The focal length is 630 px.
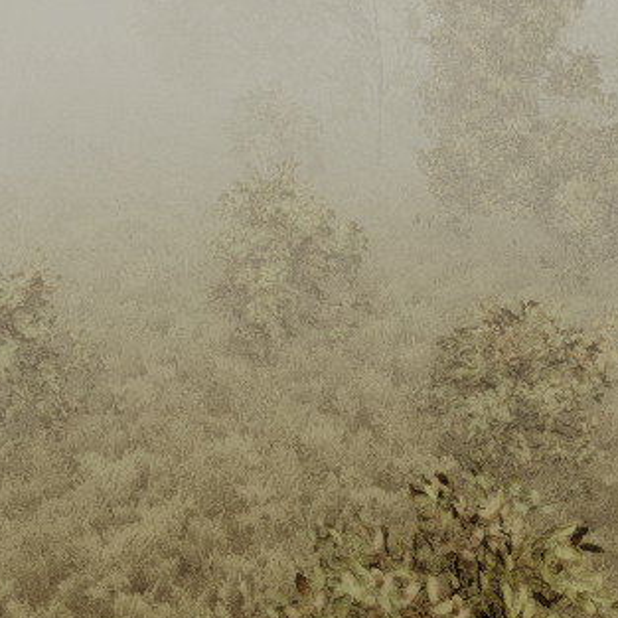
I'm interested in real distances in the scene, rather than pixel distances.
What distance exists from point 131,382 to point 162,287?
336cm

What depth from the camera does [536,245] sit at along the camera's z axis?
496 inches

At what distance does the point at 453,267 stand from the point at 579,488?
20.5 feet

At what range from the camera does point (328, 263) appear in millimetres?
9265

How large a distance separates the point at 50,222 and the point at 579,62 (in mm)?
11434

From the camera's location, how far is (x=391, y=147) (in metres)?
23.5

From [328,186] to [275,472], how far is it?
39.1 feet

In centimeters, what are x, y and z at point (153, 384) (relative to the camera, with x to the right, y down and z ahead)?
(-210, 101, 860)

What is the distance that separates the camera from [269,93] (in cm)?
1882

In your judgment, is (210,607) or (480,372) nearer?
(210,607)

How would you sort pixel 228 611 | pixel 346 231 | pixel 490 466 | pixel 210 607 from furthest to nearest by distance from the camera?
pixel 346 231
pixel 490 466
pixel 210 607
pixel 228 611

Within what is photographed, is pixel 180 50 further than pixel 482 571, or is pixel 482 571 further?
pixel 180 50

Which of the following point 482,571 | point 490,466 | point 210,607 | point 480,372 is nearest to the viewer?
point 482,571

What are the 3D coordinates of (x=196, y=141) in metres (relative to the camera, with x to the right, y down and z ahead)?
(-4.01, -6.03, 22.53)

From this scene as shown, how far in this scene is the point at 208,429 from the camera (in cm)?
805

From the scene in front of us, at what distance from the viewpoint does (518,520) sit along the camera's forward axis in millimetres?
3396

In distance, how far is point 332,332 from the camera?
972 cm

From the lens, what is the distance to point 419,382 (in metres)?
7.79

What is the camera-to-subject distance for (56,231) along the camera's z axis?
14491mm

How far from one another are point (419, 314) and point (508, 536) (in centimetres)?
684

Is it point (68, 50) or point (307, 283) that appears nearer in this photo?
point (307, 283)

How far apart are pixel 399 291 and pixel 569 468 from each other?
499 cm

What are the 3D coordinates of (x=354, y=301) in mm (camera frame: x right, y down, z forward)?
(771, -142, 10601)
